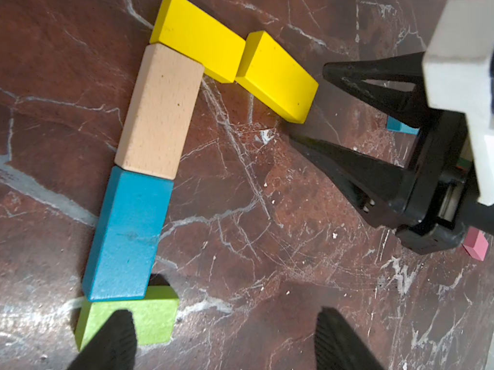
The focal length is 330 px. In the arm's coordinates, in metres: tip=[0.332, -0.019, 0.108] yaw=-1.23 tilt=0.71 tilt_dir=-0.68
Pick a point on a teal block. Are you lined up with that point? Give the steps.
Teal block: at (127, 235)
Going straight down, the gripper lands at: (128, 234)
Offset right in the picture ~ 0.000 m
Offset up in the picture ~ -0.001 m
Picture right, in the arm's axes = (cos(yaw), sin(yaw)) = (cos(-1.23), sin(-1.23)) = (0.334, -0.942)
Picture up, in the arm's axes = (-sin(yaw), cos(yaw)) = (0.942, 0.334)
Move = offset right * picture right + offset up * picture up = 0.000 * (0.334, -0.942) + (-0.001) * (0.942, 0.334) = (-0.001, 0.000) m
Target = tip + move = (0.332, -0.019) + (-0.001, 0.000) = (0.331, -0.019) m
Length of the move = sqrt((-0.001)**2 + 0.000**2) = 0.001 m
Lined up (within 0.02 m)? 0.001 < 0.02, so yes
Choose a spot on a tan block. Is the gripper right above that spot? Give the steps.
Tan block: at (160, 114)
Going straight down, the gripper lands at: (128, 234)
Offset right in the picture ~ 0.017 m
Offset up in the picture ~ 0.054 m
Picture right, in the arm's axes = (cos(yaw), sin(yaw)) = (cos(-1.23), sin(-1.23)) = (0.334, -0.942)
Picture up, in the arm's axes = (-sin(yaw), cos(yaw)) = (0.942, 0.334)
Move = offset right * picture right + offset up * picture up = 0.017 * (0.334, -0.942) + 0.054 * (0.942, 0.334) = (0.057, 0.002) m
Target = tip + move = (0.332, -0.019) + (0.057, 0.002) = (0.389, -0.017) m
Length of the move = sqrt(0.057**2 + 0.002**2) = 0.057 m
Lined up (within 0.02 m)? 0.057 >= 0.02, so no
